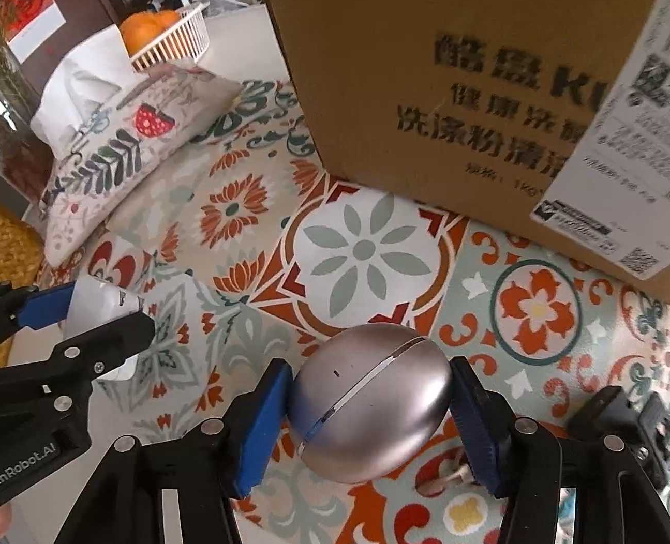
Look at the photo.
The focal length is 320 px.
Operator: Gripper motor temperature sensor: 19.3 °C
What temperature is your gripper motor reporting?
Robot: 19.3 °C
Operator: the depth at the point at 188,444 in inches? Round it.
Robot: About 3 inches.
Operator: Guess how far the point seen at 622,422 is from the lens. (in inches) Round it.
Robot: About 3 inches.
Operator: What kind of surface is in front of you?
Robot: It is a table with a colourful, floral tile-patterned covering.
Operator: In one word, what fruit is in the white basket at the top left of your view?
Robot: Oranges
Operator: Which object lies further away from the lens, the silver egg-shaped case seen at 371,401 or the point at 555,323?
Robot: The point at 555,323.
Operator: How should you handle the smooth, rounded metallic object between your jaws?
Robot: Grip it gently but firmly on both sides, since its smooth curved surface could slip.
